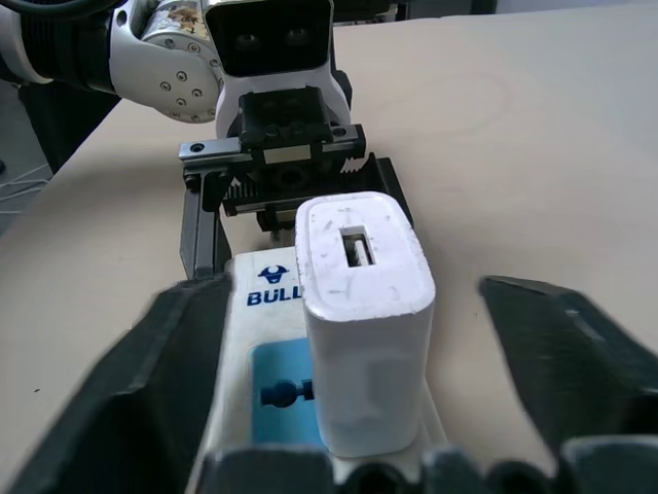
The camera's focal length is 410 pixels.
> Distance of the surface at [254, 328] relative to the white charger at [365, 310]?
2.3 in
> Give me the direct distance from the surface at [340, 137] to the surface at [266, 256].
2.3 in
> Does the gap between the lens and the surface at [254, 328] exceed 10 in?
nope
